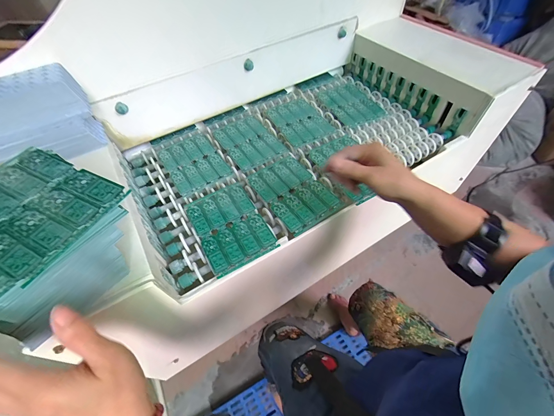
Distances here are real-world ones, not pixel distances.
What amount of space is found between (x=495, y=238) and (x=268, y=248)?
325 millimetres

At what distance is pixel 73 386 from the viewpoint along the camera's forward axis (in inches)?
7.66

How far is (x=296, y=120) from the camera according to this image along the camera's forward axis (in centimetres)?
68.6

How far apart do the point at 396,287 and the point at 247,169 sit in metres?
1.214

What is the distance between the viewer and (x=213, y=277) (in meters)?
0.441

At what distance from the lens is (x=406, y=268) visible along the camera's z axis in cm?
140.8

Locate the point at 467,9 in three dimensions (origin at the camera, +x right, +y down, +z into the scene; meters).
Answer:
(1.167, -1.212, 1.614)

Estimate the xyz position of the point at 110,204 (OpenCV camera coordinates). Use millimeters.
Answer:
(-168, -3, 267)

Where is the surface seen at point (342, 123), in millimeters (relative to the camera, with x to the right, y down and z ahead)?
(169, -217, 678)

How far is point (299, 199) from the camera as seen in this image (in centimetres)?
52.1

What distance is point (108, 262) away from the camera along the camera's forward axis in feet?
1.024

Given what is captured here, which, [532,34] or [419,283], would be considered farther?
[532,34]

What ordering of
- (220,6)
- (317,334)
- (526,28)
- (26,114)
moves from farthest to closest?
1. (526,28)
2. (317,334)
3. (220,6)
4. (26,114)

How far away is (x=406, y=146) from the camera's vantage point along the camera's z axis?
2.039 feet

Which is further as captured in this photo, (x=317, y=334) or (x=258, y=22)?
(x=317, y=334)

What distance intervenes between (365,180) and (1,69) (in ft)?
2.004

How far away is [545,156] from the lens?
5.436ft

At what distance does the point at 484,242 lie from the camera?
14.26 inches

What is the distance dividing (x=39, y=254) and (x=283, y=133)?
0.534 m

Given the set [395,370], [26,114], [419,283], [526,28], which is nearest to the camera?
[395,370]

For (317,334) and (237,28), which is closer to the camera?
(237,28)

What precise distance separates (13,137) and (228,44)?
3.015 ft

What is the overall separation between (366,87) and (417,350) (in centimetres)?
67.3
